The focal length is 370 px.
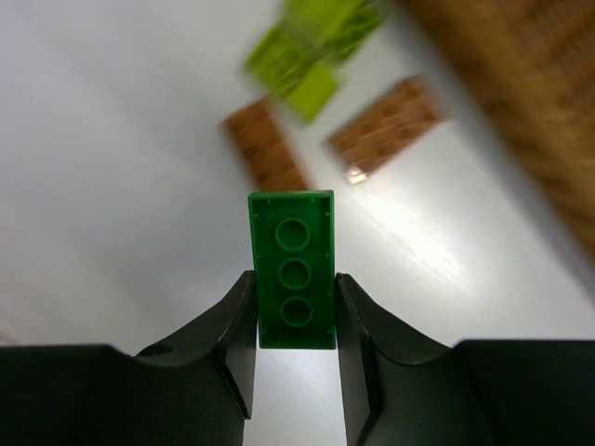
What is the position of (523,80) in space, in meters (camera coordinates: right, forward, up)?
(0.097, 0.160, 0.065)

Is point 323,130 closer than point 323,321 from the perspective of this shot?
No

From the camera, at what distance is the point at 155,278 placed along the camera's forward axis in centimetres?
23.6

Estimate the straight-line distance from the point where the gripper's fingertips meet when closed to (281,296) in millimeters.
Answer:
13

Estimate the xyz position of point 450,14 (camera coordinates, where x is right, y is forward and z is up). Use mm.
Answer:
(66, 163, 96)

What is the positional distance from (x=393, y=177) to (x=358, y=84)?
60 millimetres

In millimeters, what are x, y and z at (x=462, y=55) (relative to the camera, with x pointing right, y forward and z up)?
(79, 182, 86)

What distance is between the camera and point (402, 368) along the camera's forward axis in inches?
2.12

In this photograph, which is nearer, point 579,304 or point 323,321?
point 323,321

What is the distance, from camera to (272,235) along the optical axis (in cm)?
13.3

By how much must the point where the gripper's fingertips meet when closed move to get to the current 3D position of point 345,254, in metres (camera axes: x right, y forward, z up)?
(0.029, 0.083, 0.005)

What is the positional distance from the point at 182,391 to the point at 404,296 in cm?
20.2

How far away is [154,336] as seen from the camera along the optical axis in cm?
24.1

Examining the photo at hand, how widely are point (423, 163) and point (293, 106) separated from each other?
8.6 cm

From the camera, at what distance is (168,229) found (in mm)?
232

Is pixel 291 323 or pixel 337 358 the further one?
pixel 337 358

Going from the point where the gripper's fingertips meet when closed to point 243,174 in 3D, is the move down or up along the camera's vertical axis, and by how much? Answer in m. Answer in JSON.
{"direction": "up", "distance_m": 0.054}

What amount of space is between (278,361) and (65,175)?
181mm

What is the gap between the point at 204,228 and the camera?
231 mm

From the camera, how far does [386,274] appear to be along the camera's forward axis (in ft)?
0.766

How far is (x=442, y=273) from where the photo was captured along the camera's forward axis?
0.233 meters

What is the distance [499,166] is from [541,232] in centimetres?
5.0

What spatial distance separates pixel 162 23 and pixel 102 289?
17.0cm

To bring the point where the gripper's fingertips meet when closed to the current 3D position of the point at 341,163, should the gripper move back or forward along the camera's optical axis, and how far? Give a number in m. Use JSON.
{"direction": "forward", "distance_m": 0.073}

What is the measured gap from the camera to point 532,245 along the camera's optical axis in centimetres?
22.9
